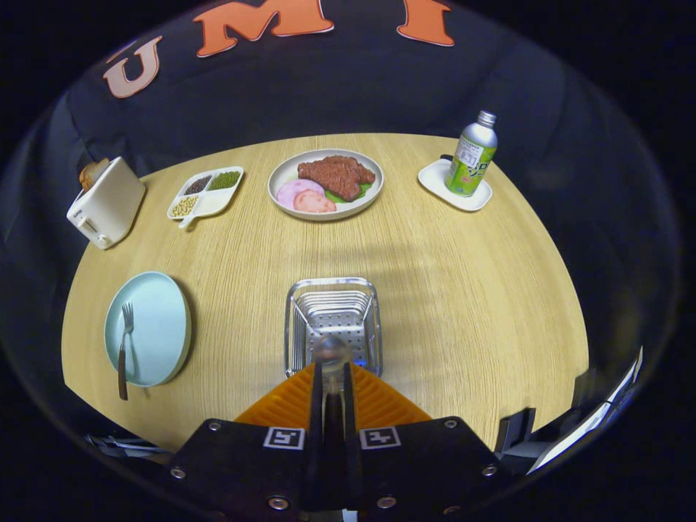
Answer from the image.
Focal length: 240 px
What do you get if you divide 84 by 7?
Dividing 84 by 7 gives 12.
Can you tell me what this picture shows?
A gripper reaches over a wooden table set with various dishes, food, a toaster and a drink, in front of a dark cloth backdrop with big letters on it.
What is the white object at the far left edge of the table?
It is a white toaster with bread sticking out of the top.
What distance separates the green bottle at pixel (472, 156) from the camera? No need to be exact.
29 cm.
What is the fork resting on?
The light blue plate.
